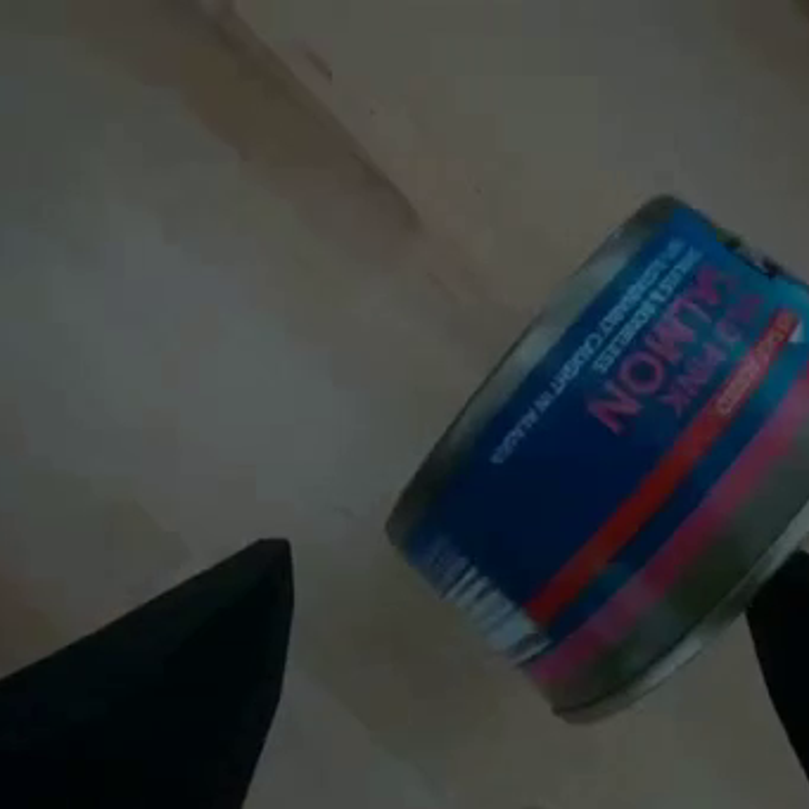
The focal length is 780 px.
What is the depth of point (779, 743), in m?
0.172
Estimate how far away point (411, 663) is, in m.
0.171
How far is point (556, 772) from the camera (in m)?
0.169
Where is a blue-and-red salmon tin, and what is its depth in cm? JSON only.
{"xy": [651, 451], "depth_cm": 8.2}
